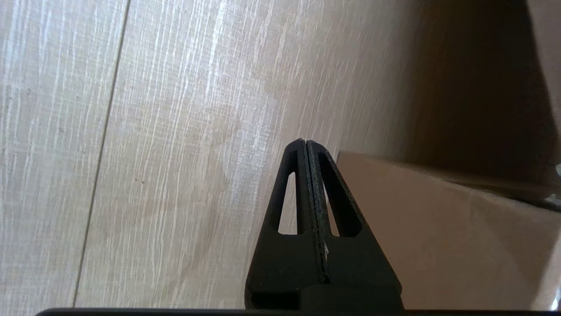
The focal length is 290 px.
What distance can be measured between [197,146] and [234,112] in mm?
34

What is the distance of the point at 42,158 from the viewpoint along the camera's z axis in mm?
148

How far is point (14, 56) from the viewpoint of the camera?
0.136 metres

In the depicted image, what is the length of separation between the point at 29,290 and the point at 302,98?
0.662 feet

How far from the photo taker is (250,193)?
20.8cm

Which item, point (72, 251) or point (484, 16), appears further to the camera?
point (484, 16)

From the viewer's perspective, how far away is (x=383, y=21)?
229 mm

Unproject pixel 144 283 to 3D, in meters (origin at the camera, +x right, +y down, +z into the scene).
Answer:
(-0.089, 0.080, 0.186)

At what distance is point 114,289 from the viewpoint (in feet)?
0.583

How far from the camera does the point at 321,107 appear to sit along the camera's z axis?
0.219 meters

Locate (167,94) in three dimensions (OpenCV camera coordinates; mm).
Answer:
(-69, -41, 173)

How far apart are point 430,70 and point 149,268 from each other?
0.282 m

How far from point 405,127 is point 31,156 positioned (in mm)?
270

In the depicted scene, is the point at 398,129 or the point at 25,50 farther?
the point at 398,129

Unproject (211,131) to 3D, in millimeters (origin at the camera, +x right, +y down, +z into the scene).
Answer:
(-45, -20, 189)

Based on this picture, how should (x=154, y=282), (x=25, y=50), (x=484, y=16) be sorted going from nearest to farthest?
(x=25, y=50) → (x=154, y=282) → (x=484, y=16)

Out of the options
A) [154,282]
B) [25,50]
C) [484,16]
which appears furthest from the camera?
[484,16]

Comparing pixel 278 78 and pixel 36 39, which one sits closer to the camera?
pixel 36 39

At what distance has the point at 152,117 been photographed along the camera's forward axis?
17.1cm

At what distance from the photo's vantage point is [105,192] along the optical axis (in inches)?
6.53

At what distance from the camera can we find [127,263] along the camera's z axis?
179mm

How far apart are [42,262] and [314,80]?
20.3 centimetres

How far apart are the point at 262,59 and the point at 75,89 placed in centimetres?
11.1
